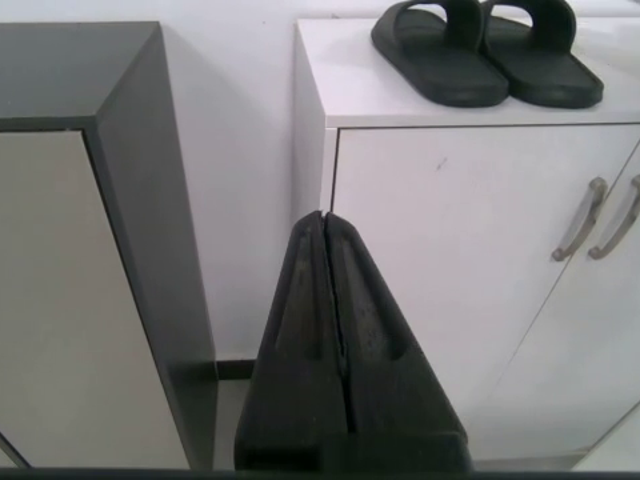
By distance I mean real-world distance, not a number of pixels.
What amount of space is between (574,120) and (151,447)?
2.239ft

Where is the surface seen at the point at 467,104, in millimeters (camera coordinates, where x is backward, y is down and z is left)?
(-362, -109, -118)

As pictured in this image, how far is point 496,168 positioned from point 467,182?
2.7cm

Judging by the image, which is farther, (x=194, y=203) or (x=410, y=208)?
(x=194, y=203)

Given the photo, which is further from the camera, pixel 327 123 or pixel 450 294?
pixel 450 294

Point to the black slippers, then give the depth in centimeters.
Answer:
[483,54], 40.8 centimeters

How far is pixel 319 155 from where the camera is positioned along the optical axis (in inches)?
15.25

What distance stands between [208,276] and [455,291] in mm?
489

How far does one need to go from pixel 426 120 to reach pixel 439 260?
160 mm

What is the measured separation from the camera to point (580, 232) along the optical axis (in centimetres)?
46.0

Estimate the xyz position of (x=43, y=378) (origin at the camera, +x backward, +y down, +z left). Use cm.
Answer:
(-51.3, 17.2, 34.5)

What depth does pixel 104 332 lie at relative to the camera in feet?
1.552

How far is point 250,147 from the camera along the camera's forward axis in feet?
2.165

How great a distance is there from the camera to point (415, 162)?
1.259 ft

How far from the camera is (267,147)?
26.13 inches

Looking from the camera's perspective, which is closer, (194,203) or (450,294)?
(450,294)

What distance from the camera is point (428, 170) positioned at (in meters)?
0.390

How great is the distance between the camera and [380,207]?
40.8cm
